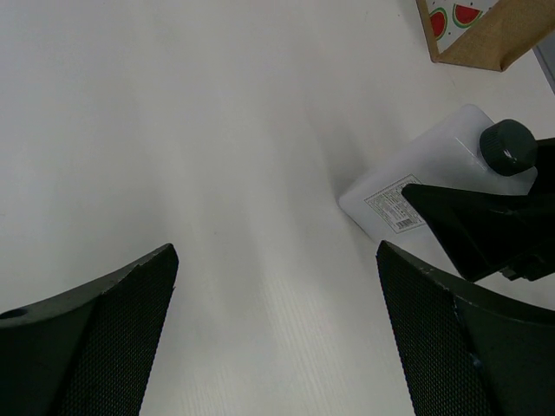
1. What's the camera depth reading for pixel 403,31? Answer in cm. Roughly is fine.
47 centimeters
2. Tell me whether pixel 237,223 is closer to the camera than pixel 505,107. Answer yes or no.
yes
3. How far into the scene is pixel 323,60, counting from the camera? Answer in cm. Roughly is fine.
41 centimeters
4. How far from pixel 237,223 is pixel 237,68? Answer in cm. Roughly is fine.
17 centimeters
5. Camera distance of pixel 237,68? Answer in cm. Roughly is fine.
37 centimeters
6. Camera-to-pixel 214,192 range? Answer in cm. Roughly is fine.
32 centimeters
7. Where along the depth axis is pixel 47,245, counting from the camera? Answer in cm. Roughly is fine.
27 centimeters
